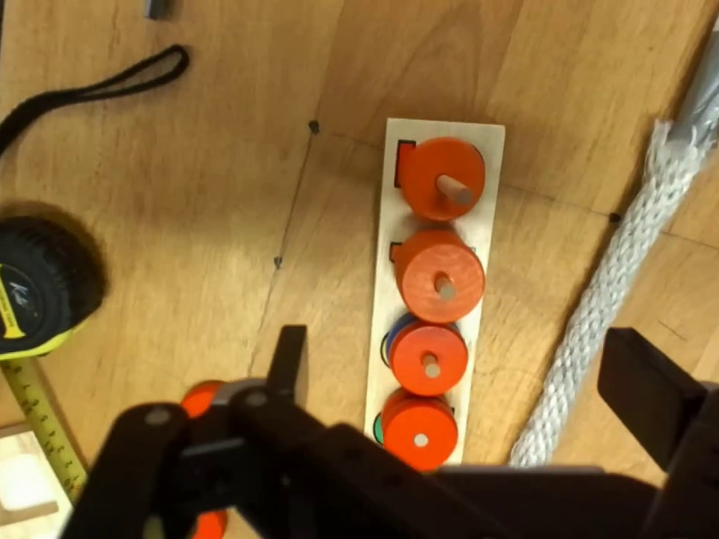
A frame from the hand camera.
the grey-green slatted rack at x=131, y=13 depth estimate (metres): not in frame
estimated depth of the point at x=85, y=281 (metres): 0.250
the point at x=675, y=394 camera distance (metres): 0.127
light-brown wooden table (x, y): x=208, y=188
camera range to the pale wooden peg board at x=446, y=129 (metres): 0.251
